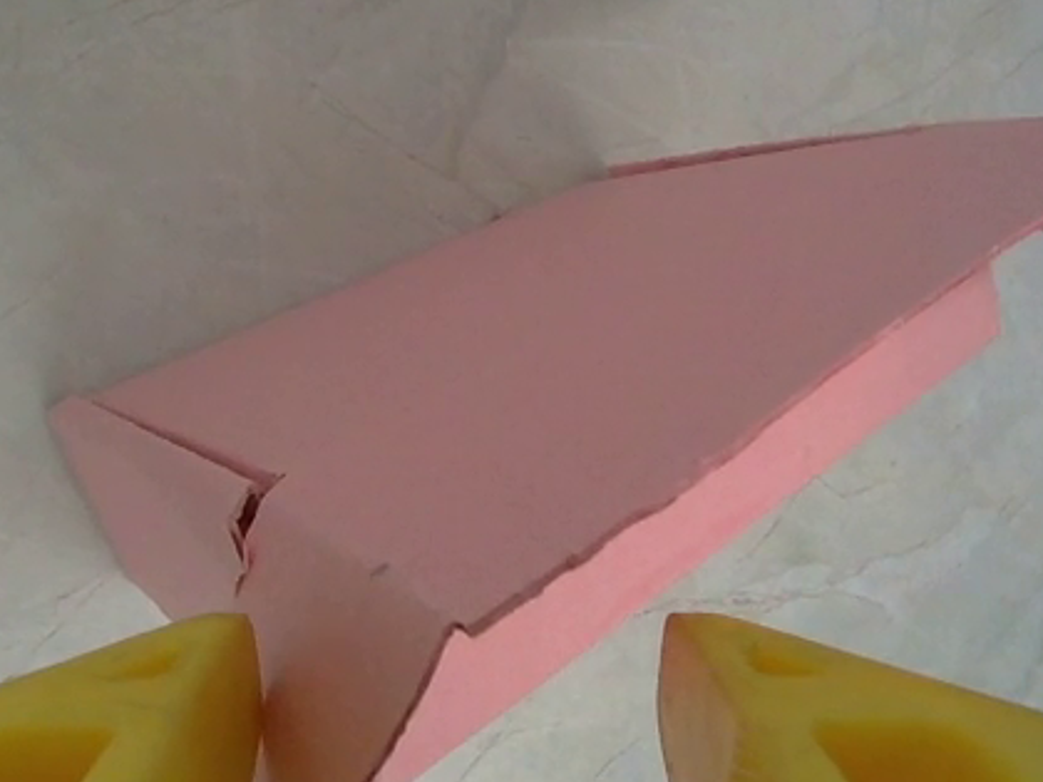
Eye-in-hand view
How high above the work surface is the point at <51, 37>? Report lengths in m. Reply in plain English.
It's 0.000m up.
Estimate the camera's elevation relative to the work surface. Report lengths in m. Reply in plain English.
It's 0.208m up.
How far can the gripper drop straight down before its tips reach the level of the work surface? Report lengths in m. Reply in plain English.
The tips are 0.127m up.
